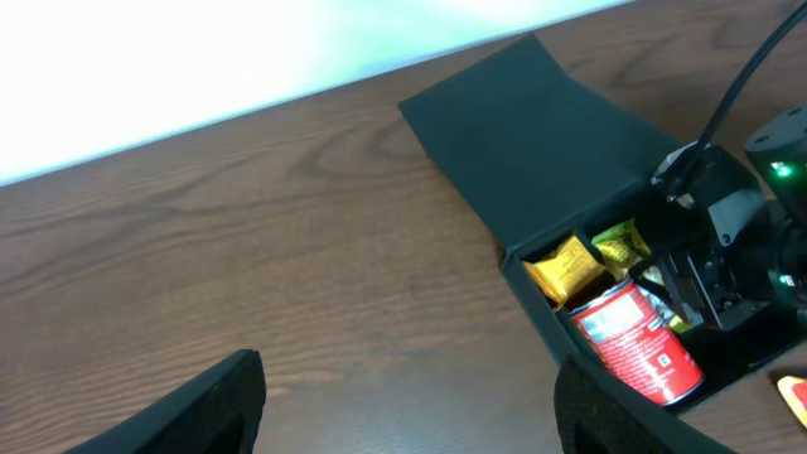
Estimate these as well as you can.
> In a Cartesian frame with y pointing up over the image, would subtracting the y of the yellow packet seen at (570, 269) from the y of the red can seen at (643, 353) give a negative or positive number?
negative
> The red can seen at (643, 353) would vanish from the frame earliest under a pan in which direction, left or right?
left
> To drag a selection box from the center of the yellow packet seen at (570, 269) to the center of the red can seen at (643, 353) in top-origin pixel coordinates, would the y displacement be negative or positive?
positive
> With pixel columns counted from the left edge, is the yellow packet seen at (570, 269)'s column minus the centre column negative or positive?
positive
